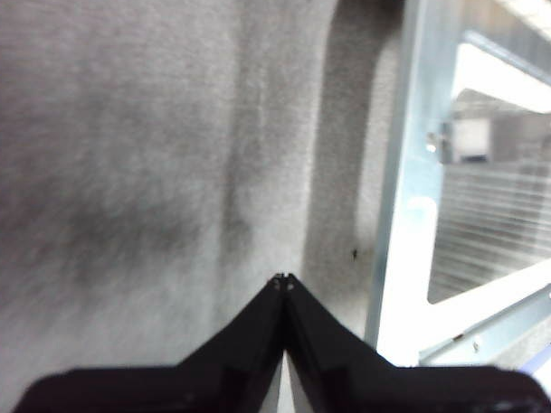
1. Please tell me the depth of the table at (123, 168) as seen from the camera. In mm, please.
124 millimetres
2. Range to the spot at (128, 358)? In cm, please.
13.5 centimetres
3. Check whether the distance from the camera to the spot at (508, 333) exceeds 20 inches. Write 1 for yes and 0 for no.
0
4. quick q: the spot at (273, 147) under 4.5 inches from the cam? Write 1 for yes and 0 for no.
0
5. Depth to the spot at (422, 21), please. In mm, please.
146 millimetres
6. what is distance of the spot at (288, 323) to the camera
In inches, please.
4.3 inches
